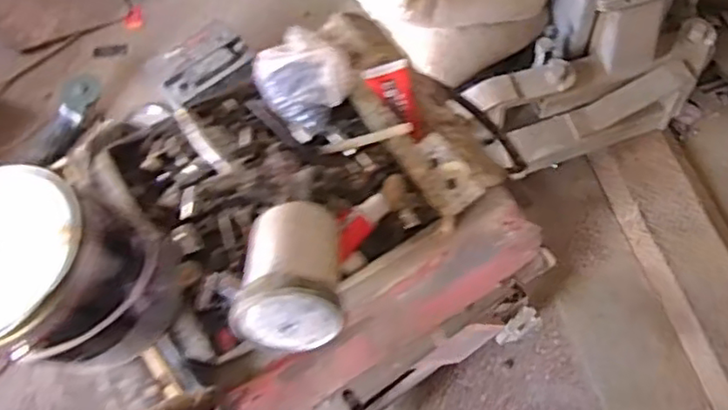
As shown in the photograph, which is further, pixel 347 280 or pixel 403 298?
pixel 403 298

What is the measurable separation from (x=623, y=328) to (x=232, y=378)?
1137 millimetres

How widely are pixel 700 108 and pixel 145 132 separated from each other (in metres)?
1.530

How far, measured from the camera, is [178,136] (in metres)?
0.832

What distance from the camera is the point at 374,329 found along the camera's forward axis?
0.870 metres

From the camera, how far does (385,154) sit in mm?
791

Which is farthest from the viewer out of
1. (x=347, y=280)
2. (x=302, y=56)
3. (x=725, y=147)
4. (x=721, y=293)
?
(x=725, y=147)

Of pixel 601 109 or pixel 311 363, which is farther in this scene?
pixel 601 109

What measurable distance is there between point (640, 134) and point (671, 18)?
323 millimetres

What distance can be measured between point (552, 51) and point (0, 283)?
54.04 inches

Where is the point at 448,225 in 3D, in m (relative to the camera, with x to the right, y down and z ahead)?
(0.100, 0.023, 0.749)

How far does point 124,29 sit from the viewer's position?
6.858ft

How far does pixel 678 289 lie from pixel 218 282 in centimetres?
123.5

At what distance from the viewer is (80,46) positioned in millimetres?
2090

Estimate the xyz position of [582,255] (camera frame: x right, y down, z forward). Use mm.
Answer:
(562, 129, 1613)

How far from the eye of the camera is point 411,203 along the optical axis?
0.771 meters

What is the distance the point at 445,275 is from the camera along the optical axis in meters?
0.847

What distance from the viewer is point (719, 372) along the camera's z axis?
1440 millimetres

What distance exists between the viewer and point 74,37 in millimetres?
2092

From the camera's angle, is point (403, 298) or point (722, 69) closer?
point (403, 298)

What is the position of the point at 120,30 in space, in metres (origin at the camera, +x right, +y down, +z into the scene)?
(-0.712, -0.527, 2.090)

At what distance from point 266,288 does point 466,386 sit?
1021mm

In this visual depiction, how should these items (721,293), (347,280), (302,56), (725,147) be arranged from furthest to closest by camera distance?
(725,147), (721,293), (302,56), (347,280)
